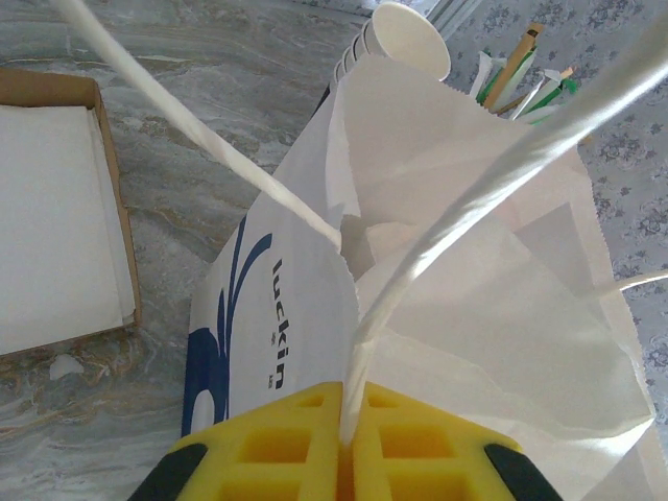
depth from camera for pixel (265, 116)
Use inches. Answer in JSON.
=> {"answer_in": 19.2}
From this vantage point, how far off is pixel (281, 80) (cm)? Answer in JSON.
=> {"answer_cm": 52.0}
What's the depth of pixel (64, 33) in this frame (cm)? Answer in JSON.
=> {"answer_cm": 40.0}
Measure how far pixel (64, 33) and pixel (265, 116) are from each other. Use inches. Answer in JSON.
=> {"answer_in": 8.3}
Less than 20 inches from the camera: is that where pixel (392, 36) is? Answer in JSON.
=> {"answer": true}
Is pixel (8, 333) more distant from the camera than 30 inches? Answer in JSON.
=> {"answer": false}
